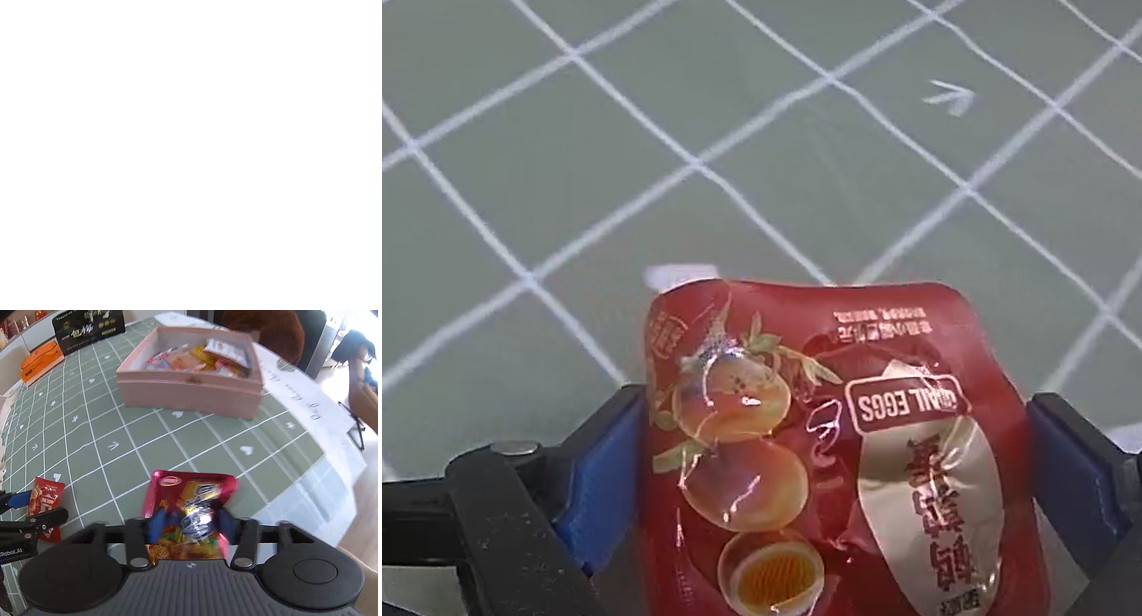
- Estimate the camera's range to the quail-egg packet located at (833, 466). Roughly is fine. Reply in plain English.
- It's roughly 13 centimeters from the lens.
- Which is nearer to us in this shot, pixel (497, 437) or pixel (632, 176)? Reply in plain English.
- Pixel (497, 437) is closer.
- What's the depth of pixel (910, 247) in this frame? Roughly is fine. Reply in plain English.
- Around 20 centimeters.
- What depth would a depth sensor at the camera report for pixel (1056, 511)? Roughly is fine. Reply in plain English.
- Somewhere near 12 centimeters.
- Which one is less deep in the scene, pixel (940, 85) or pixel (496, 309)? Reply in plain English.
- Pixel (496, 309), by the look of it.
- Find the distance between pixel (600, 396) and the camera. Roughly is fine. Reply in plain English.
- Depth: 17 centimeters.
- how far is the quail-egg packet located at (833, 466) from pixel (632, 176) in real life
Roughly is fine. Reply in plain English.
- Somewhere around 9 centimeters.
